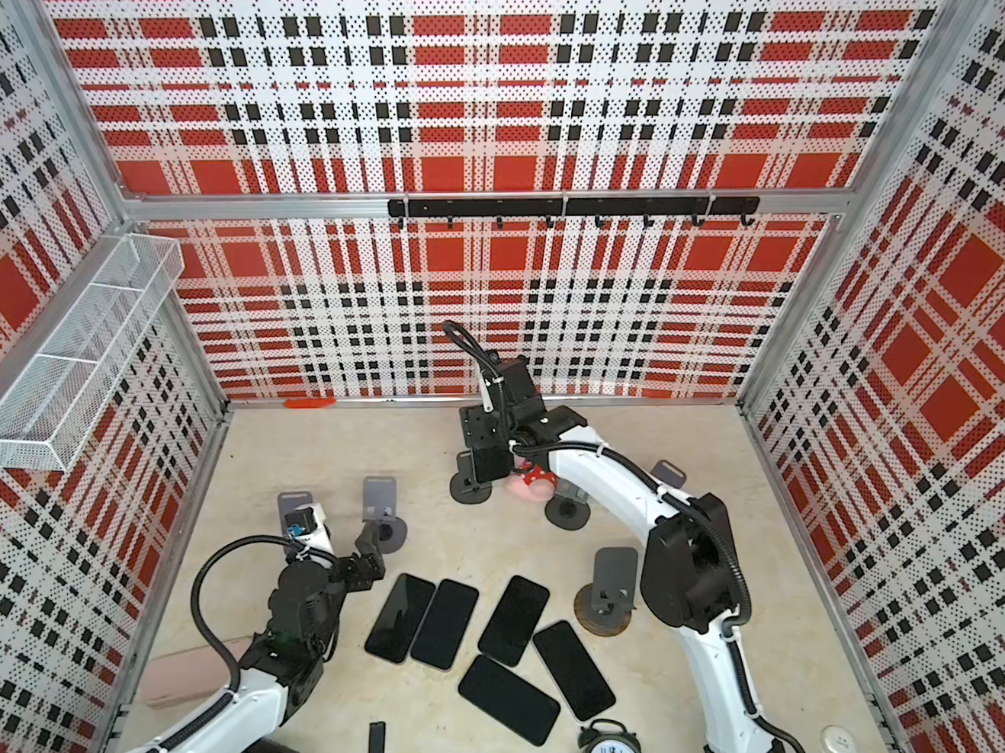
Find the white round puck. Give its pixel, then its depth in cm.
(836, 739), 79.3 cm
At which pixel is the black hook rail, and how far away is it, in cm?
(448, 209), 89.4 cm
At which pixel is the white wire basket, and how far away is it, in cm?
(42, 419), 69.5 cm
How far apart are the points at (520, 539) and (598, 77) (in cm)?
73.0
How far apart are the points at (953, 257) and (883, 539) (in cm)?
41.9
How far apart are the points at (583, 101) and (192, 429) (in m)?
0.954
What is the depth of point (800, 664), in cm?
87.4
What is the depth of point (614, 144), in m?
0.859
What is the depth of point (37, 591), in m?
0.747
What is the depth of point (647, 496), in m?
0.611
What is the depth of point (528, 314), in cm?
112.9
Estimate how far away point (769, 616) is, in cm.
91.9
